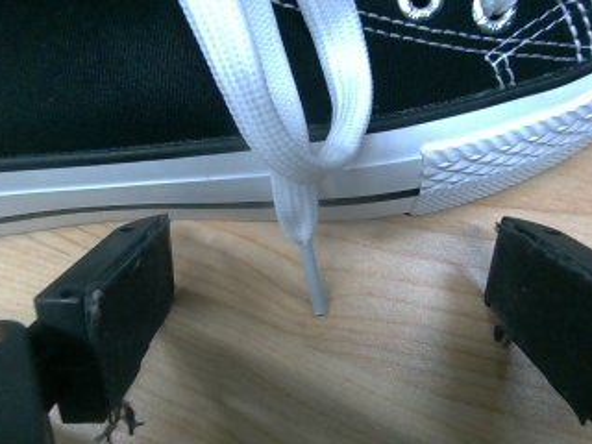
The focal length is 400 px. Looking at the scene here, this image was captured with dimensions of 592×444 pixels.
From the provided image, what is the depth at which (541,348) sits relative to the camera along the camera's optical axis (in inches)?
2.93

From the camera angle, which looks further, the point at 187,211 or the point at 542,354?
the point at 187,211

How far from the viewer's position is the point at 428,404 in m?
0.09

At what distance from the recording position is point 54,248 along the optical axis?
0.11 meters

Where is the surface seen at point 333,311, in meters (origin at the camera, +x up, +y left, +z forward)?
(-0.023, -0.009, 0.101)

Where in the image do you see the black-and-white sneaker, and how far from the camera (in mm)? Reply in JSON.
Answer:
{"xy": [176, 111], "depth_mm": 82}

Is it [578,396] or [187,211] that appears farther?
[187,211]

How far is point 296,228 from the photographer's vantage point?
0.09 metres

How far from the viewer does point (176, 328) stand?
0.325 feet

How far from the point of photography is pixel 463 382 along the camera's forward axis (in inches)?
3.70

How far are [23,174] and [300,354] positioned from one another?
7.4 centimetres

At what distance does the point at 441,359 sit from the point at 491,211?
0.04 m

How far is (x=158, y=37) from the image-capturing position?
3.06 inches

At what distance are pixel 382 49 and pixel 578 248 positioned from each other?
2.13 inches

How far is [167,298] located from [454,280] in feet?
0.24

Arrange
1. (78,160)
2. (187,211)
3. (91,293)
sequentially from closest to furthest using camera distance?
(91,293) → (78,160) → (187,211)

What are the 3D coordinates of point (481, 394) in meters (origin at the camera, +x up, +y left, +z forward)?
(-0.040, -0.043, 0.093)

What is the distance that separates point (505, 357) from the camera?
0.317ft
